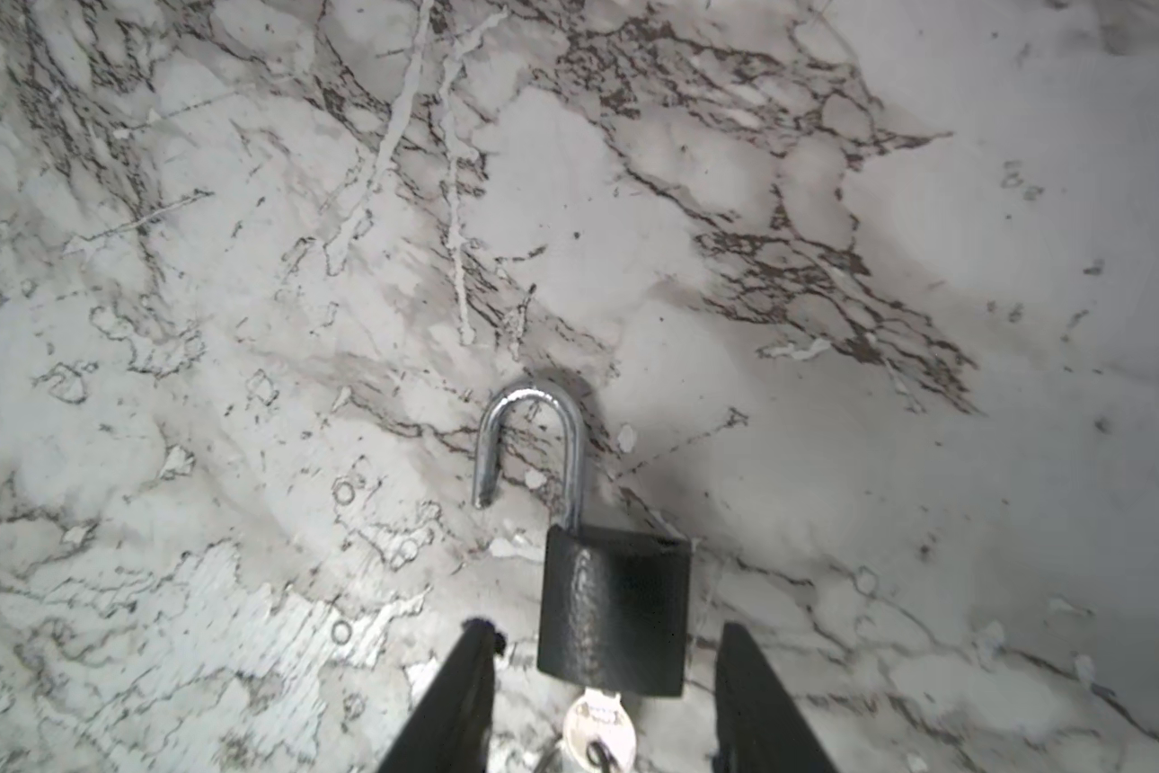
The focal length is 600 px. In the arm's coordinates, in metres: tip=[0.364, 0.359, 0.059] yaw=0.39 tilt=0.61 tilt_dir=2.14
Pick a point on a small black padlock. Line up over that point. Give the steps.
Small black padlock: at (613, 608)
Spot straight below the gripper: (624, 594)
Offset right in the picture ≈ -0.002 m
Offset up in the picture ≈ -0.003 m
Picture right, in the arm's axes = (cos(yaw), sin(yaw)) = (cos(0.39), sin(0.39)) = (0.925, 0.380)
Picture up, in the arm's axes = (-sin(yaw), cos(yaw)) = (-0.380, 0.925)
Move = offset right * picture right + offset up * picture up = -0.002 * (0.925, 0.380) + (-0.003) * (-0.380, 0.925) = (-0.001, -0.004) m
Target = tip + move = (0.364, 0.359) + (-0.001, -0.004) = (0.363, 0.355) m
Distance to move = sqrt((-0.001)^2 + (-0.004)^2) = 0.004 m
Lined up before the move (within 0.02 m)? 0.004 < 0.02, so yes
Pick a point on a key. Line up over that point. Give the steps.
Key: at (602, 723)
Spot straight below the gripper: (624, 594)
Offset right in the picture ≈ -0.006 m
Offset up in the picture ≈ -0.029 m
Picture right, in the arm's axes = (cos(yaw), sin(yaw)) = (cos(0.39), sin(0.39)) = (0.925, 0.380)
Picture up, in the arm's axes = (-sin(yaw), cos(yaw)) = (-0.380, 0.925)
Move = offset right * picture right + offset up * picture up = -0.006 * (0.925, 0.380) + (-0.029) * (-0.380, 0.925) = (0.005, -0.029) m
Target = tip + move = (0.364, 0.359) + (0.005, -0.029) = (0.369, 0.330) m
Distance to move = sqrt(0.005^2 + (-0.029)^2) = 0.029 m
Lined up before the move (within 0.02 m)? 0.029 >= 0.02, so no
